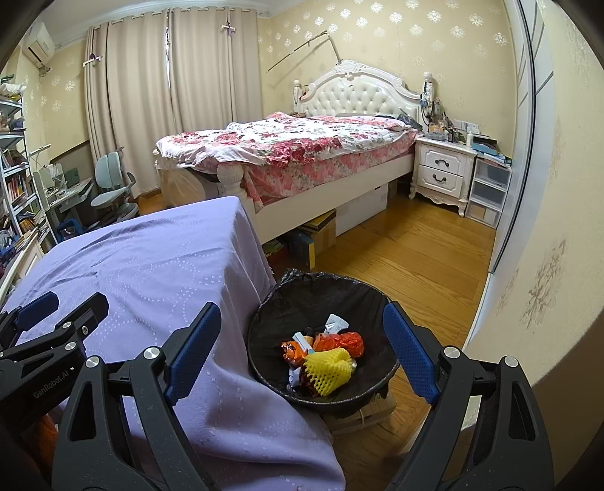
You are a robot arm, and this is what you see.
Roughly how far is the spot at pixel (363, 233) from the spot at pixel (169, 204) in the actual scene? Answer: 1.86 metres
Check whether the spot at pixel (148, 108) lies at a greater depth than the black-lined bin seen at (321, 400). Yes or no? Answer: yes
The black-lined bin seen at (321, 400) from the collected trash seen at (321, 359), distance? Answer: 0.07 metres
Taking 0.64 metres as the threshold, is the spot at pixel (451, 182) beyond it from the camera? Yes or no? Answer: yes
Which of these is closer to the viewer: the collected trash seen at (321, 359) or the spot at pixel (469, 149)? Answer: the collected trash seen at (321, 359)
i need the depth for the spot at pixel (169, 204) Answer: 2.05 metres
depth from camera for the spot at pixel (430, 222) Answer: 1.55 metres
